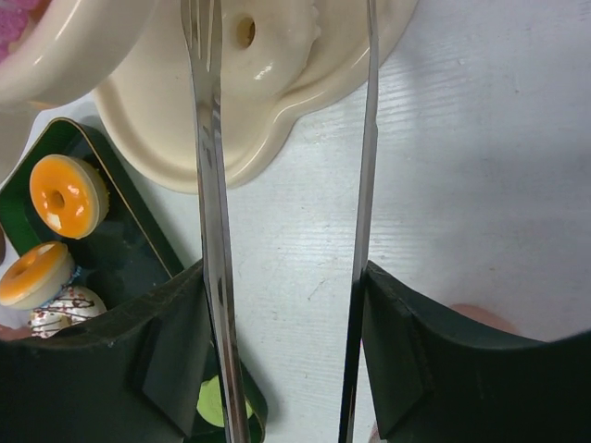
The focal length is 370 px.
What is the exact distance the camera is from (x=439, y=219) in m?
0.21

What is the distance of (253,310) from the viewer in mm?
285

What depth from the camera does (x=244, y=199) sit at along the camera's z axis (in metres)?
0.26

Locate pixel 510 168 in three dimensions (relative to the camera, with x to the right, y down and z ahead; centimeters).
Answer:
(11.0, -2.7, 18.4)

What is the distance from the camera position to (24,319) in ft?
1.46

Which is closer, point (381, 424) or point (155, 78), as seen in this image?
point (381, 424)

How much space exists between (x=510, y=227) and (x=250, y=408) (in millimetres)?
236

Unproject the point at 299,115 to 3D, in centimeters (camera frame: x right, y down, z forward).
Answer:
(0.2, -6.2, 21.3)

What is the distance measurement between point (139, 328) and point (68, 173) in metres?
0.26

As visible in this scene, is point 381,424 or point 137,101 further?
point 137,101

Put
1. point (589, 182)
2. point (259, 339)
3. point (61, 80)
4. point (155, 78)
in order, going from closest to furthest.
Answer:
1. point (61, 80)
2. point (589, 182)
3. point (155, 78)
4. point (259, 339)

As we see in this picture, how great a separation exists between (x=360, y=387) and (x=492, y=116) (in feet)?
0.65

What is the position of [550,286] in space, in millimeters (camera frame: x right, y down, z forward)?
(135, 34, 192)

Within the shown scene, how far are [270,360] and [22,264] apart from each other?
24.9 cm

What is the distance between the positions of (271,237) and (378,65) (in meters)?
0.13

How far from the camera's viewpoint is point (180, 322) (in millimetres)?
99

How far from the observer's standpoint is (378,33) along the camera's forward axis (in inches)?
7.15

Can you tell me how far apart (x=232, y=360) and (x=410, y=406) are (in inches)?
2.61

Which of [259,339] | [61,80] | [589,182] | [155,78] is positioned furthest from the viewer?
[259,339]

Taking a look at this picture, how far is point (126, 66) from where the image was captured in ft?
0.84

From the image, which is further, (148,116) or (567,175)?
(148,116)

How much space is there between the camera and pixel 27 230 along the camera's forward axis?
37.4cm

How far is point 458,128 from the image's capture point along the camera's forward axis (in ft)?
0.62
